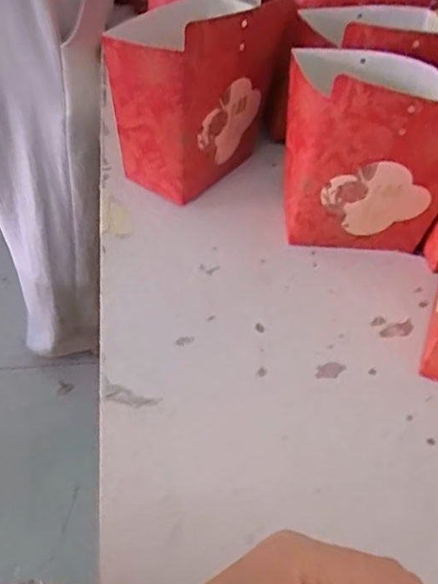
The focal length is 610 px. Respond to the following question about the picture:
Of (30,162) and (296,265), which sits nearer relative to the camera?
(296,265)

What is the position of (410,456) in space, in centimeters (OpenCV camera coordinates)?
(11.6, 10.0, 37.4)

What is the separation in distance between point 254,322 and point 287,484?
0.119 meters

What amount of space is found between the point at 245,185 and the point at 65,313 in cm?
59.1

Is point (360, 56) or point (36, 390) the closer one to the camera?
point (360, 56)

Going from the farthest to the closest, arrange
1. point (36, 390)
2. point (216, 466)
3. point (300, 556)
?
point (36, 390)
point (216, 466)
point (300, 556)

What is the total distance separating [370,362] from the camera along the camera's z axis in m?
0.418

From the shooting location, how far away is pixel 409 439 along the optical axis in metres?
0.381

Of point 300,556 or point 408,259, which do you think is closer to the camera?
point 300,556

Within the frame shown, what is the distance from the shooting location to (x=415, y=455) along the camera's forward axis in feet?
1.227

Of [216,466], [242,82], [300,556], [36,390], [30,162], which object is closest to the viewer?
[300,556]

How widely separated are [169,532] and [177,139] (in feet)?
0.917

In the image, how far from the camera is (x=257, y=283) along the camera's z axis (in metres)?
0.457

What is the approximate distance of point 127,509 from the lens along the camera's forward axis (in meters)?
0.337

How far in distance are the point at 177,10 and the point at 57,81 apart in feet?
0.916

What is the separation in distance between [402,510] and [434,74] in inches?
11.05

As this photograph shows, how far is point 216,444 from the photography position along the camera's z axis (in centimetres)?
36.8

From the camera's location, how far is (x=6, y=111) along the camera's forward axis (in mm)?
722

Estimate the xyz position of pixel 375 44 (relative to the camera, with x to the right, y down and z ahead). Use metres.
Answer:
(0.110, -0.176, 0.434)

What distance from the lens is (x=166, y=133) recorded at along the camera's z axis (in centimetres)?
46.4

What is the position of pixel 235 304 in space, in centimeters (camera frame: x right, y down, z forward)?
(1.2, 0.9, 44.4)

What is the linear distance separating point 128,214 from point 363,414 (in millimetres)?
247

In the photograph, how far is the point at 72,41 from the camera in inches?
25.96
